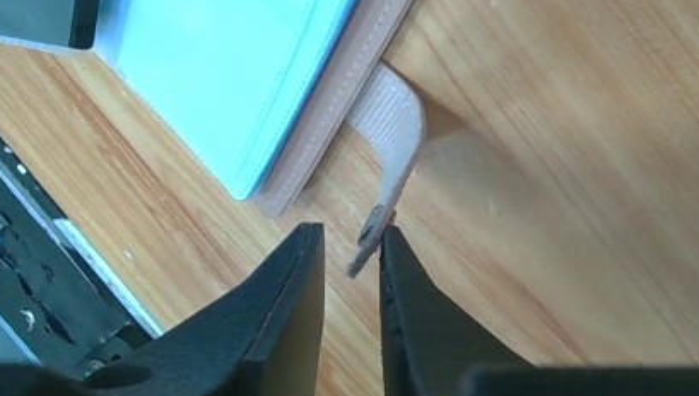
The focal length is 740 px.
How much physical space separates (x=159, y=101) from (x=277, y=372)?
0.145 m

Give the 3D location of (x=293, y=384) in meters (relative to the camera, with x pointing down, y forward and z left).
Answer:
(0.025, 0.102, 0.008)

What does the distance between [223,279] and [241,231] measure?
3.0 cm

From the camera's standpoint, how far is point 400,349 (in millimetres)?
86

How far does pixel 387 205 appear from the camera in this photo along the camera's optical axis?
179 millimetres

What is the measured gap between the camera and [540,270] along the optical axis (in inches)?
7.17

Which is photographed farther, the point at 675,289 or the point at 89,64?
the point at 89,64

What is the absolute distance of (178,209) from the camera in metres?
0.255

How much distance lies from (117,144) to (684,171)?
18.4cm

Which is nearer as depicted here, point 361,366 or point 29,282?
point 361,366

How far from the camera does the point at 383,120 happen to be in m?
0.182

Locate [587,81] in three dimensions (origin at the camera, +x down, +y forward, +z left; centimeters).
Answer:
(-2.4, 14.9, -4.9)

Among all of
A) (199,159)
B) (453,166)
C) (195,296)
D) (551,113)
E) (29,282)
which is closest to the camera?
(551,113)

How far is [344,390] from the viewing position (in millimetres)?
257

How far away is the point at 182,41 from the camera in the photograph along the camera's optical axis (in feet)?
0.652

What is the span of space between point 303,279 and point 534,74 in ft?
0.241

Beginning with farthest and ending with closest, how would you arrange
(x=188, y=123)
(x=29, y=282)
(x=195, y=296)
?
(x=29, y=282), (x=195, y=296), (x=188, y=123)

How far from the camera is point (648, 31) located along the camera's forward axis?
137mm

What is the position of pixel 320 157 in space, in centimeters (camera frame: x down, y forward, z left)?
(-1.1, 20.3, 0.8)

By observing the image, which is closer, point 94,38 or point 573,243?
point 573,243

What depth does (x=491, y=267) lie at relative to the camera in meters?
0.191

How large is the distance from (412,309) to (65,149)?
0.214 m

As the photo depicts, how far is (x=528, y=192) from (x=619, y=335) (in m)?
0.043
